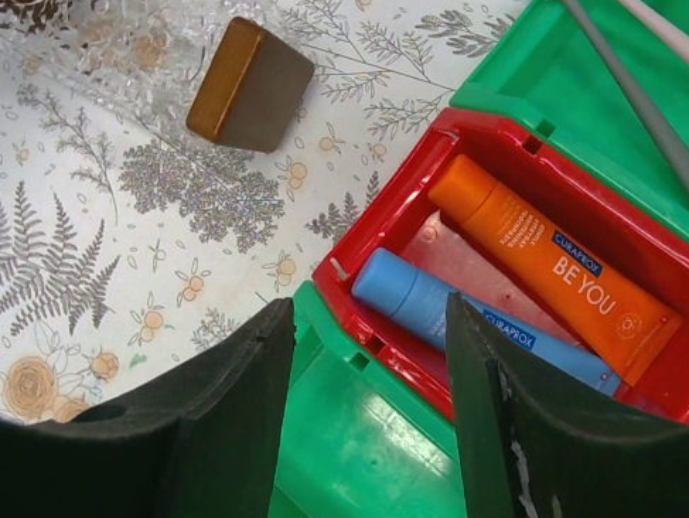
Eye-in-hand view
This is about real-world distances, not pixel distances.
Measure the point at column 555, row 326 to the point at column 198, row 228, straight line.
Answer: 224 mm.
Report the depth value at the point at column 536, row 391.
Answer: 85 mm.
Along the viewing direction, how far away is the point at column 44, row 346?
Answer: 378 mm.
Find the distance between the point at column 545, row 129 and the camera.
Answer: 238 mm.
From this vantage point, how far off is the point at column 634, row 300?
Answer: 277 mm.
Of the point at column 198, row 228 and the point at column 555, row 326, which sits deeper in the scene?
Answer: The point at column 198, row 228.
Depth of the point at column 320, row 299 from the viewer?
Answer: 281 mm.
Checking: how far is the point at column 634, row 300 from the point at column 536, row 391?
Answer: 226 mm.
